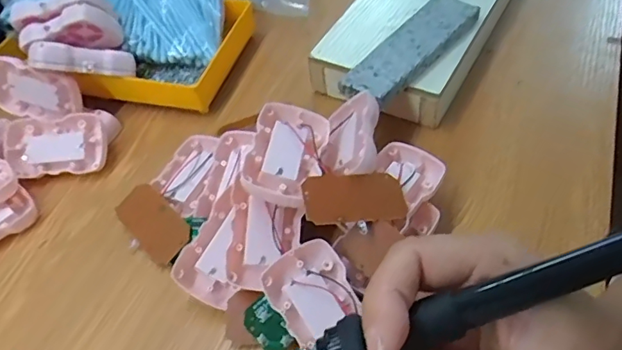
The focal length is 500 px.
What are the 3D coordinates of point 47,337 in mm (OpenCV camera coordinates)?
(-192, 119, 383)

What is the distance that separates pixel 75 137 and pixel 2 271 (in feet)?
0.43

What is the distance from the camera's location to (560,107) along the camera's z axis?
47.1cm

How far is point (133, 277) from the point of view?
1.322 ft

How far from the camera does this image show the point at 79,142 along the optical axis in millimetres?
482

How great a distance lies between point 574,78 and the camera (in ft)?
1.63

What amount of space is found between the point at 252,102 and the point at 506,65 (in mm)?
307

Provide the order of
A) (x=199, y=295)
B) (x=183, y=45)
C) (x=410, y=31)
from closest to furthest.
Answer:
(x=199, y=295)
(x=410, y=31)
(x=183, y=45)

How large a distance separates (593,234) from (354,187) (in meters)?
0.19

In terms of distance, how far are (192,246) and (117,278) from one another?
0.08 m

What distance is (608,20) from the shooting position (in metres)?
0.55

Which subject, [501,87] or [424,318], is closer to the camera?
[424,318]

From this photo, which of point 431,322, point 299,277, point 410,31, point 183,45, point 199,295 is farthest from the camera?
point 183,45

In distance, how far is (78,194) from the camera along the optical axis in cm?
46.6

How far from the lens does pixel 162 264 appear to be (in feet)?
1.33

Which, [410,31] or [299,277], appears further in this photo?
[410,31]

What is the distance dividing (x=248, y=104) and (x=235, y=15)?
0.380 feet

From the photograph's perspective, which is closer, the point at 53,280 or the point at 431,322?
the point at 431,322

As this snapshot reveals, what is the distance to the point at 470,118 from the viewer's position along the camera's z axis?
1.575 feet

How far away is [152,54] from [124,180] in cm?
14.2

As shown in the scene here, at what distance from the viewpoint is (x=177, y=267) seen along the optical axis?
0.37m

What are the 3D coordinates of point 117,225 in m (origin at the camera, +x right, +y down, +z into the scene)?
(-0.160, 0.043, 0.435)

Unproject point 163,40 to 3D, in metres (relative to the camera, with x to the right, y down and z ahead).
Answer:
(-0.149, -0.135, 0.533)
